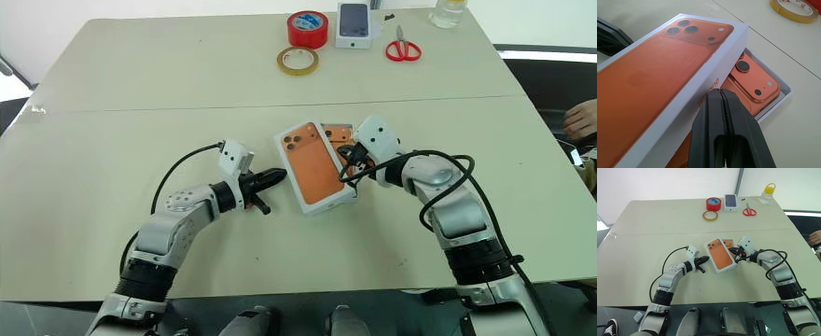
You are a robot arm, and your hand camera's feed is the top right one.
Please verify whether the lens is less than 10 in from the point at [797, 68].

yes

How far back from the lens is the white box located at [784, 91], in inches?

6.4

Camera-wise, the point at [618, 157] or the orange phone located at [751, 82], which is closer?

point at [618, 157]

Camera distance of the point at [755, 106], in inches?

5.2

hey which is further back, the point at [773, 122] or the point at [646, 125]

point at [773, 122]

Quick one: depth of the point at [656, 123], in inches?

3.1

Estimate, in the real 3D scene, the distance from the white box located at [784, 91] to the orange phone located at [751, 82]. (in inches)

2.0

